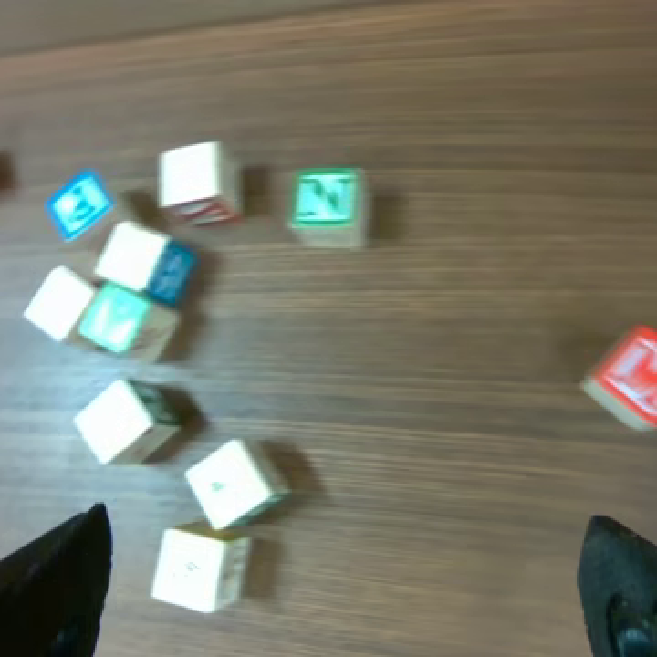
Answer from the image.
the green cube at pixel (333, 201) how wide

about 3.5 cm

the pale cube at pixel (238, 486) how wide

about 3.5 cm

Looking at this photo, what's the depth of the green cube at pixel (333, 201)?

about 27.9 cm

